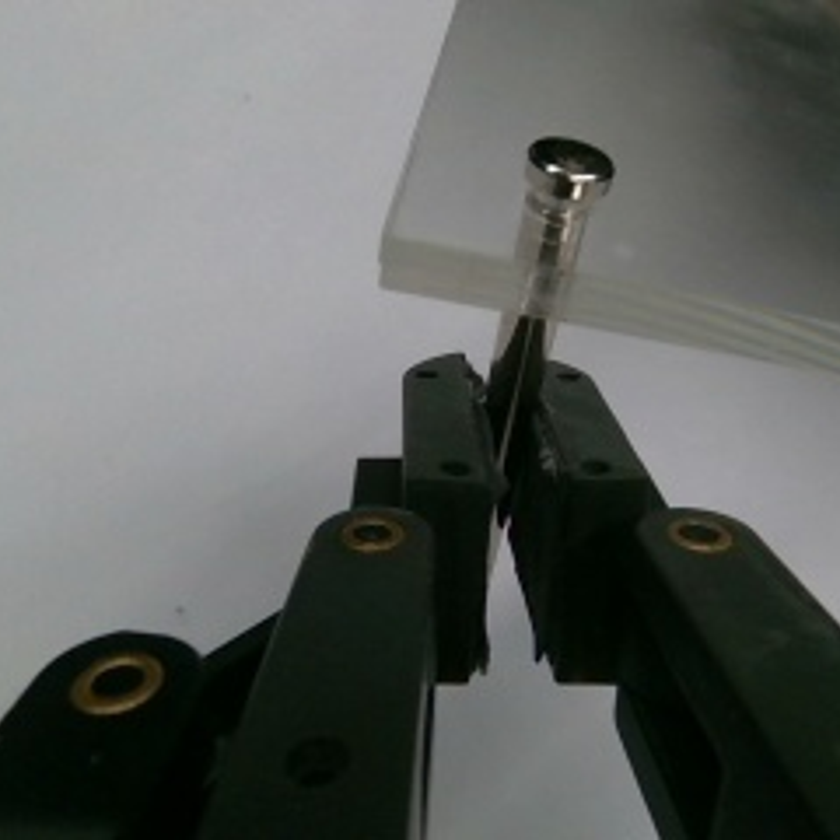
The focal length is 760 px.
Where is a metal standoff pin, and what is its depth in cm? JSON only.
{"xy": [572, 169], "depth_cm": 8.3}
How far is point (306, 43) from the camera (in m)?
0.211
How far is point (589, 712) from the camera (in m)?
0.124
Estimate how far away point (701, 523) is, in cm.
7.6
